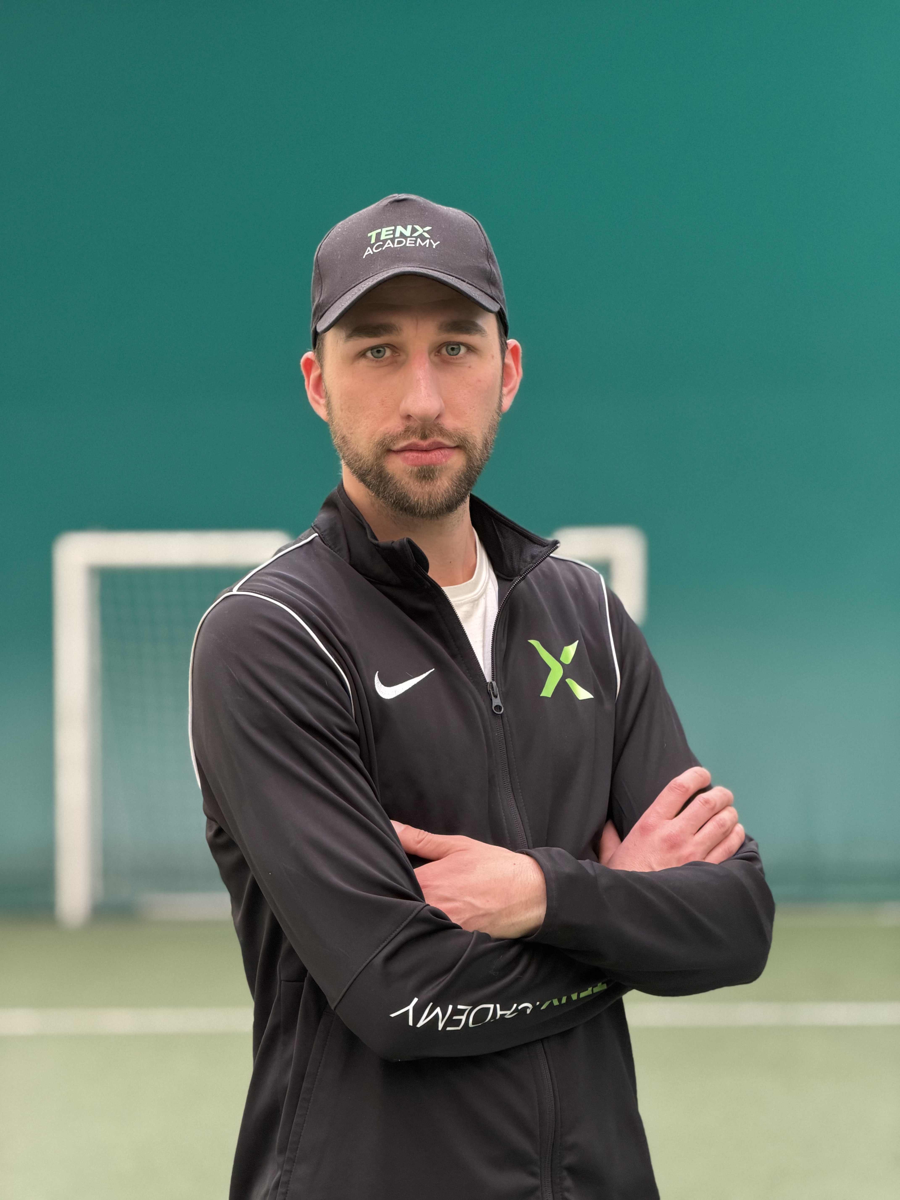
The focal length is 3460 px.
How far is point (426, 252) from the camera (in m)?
2.82
